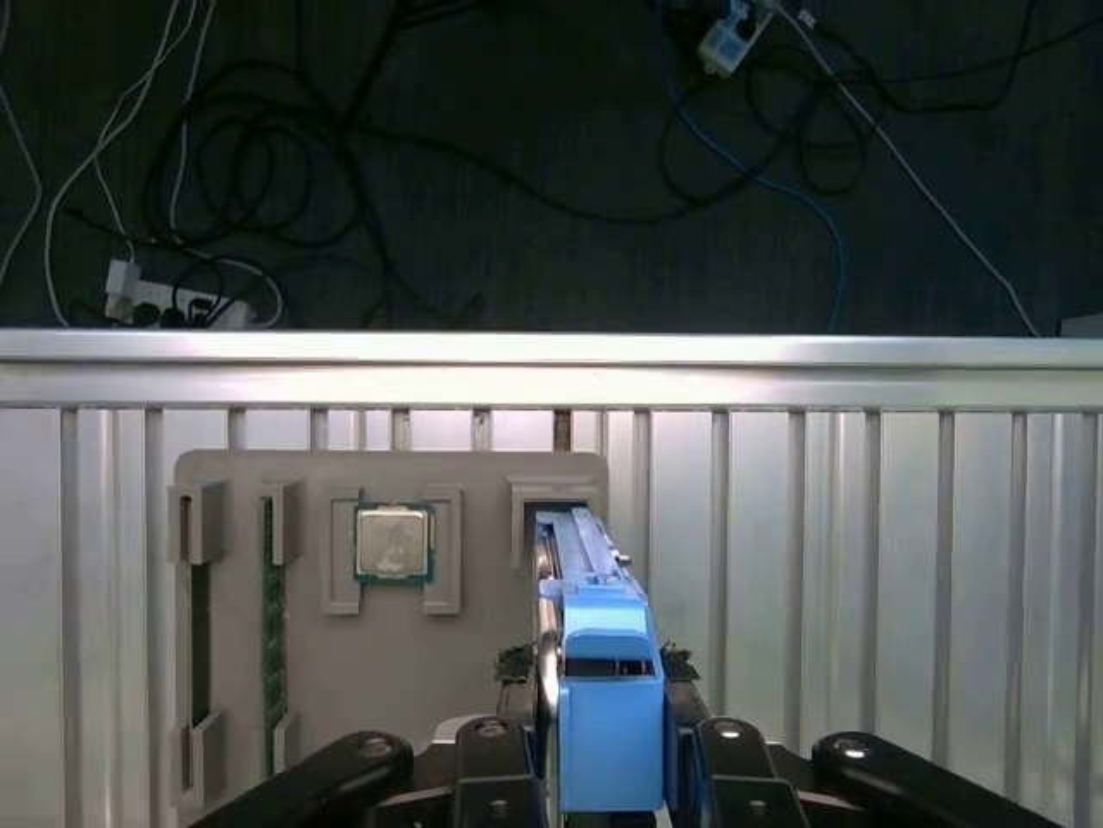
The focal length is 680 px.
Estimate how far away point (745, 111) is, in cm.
116.3
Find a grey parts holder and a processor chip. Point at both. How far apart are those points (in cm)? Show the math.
Grey parts holder: pixel (300, 656), depth: about 32.3 cm
Processor chip: pixel (392, 533), depth: about 31.3 cm
Gap in the image plane: about 7.6 cm
Depth gap = 32.3 - 31.3 = 1.0 cm
Total distance = sqrt(gap in the image plane^2 + depth gap^2) = sqrt(7.6^2 + 1.0^2) = 7.7 cm
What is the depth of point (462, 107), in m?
1.131
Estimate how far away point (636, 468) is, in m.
0.339
